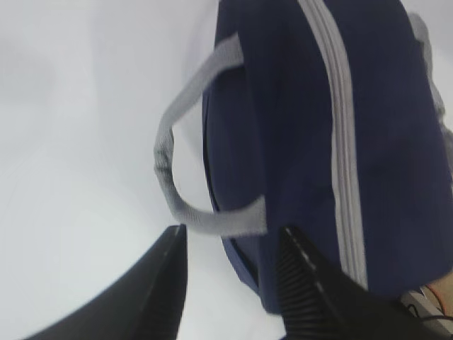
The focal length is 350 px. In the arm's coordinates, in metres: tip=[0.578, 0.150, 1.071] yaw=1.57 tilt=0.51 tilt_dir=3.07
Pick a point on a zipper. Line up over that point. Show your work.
Zipper: at (321, 21)
Going straight down, the gripper lands at: (219, 224)
Offset right in the picture ≈ 0.047 m
Offset up in the picture ≈ 0.115 m
Picture right, in the arm's axes = (cos(yaw), sin(yaw)) = (cos(1.57), sin(1.57)) = (0.001, 1.000)
Picture up, in the arm's axes = (-sin(yaw), cos(yaw)) = (-1.000, 0.001)
Move = offset right × picture right + offset up × picture up = 0.047 × (0.001, 1.000) + 0.115 × (-1.000, 0.001) = (-0.115, 0.047) m
Target = tip + move = (0.578, 0.150) + (-0.115, 0.047) = (0.463, 0.197) m
Length of the move = √((-0.115)² + 0.047²) = 0.124 m
Lined up before moving (within 0.02 m)? 0.124 ≥ 0.02, so no
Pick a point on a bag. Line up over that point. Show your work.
Bag: at (324, 143)
Going straight down, the gripper lands at: (219, 224)
Offset right in the picture ≈ 0.051 m
Offset up in the picture ≈ 0.053 m
Picture right, in the arm's axes = (cos(yaw), sin(yaw)) = (cos(1.57), sin(1.57)) = (0.001, 1.000)
Picture up, in the arm's axes = (-sin(yaw), cos(yaw)) = (-1.000, 0.001)
Move = offset right × picture right + offset up × picture up = 0.051 × (0.001, 1.000) + 0.053 × (-1.000, 0.001) = (-0.053, 0.051) m
Target = tip + move = (0.578, 0.150) + (-0.053, 0.051) = (0.525, 0.201) m
Length of the move = √((-0.053)² + 0.051²) = 0.074 m
Lined up before moving (within 0.02 m)? 0.074 ≥ 0.02, so no
